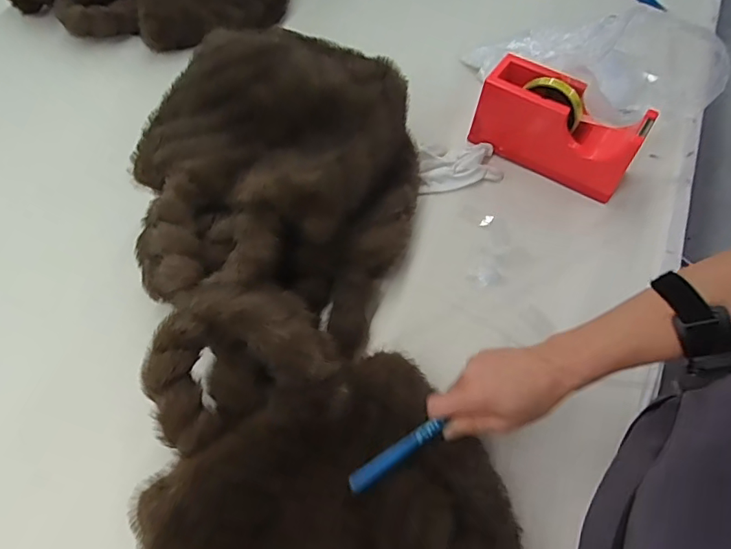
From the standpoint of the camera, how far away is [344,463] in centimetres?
42.0

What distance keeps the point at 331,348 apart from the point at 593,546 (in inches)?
10.61

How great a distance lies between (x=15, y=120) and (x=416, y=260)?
691 millimetres

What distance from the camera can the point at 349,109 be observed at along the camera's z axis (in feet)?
1.733

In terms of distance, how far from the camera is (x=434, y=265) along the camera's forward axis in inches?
23.05

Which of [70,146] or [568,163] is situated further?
[70,146]

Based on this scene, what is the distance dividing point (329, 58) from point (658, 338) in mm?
431

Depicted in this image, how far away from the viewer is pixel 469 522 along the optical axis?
15.49 inches

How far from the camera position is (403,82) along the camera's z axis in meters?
0.548

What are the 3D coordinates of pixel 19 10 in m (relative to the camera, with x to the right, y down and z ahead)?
(-0.588, -0.447, 0.819)

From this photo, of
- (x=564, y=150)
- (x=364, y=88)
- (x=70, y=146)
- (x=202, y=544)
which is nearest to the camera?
(x=202, y=544)

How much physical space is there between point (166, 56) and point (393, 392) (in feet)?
2.149

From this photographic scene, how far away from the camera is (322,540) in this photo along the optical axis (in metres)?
0.385

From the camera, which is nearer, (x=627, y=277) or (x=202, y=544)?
(x=202, y=544)

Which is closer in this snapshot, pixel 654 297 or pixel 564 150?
pixel 654 297

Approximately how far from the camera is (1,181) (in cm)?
75.1

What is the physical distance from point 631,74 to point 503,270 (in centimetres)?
41.7

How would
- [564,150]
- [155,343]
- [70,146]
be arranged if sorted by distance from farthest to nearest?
[70,146] → [564,150] → [155,343]

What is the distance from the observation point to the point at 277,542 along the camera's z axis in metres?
0.390

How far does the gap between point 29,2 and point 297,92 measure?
0.599 metres

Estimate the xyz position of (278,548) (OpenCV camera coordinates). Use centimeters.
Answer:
(-6.8, 21.3, 38.7)

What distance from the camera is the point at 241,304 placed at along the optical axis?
449mm

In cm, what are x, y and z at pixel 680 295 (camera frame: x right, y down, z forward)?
(24.5, 1.7, 38.8)
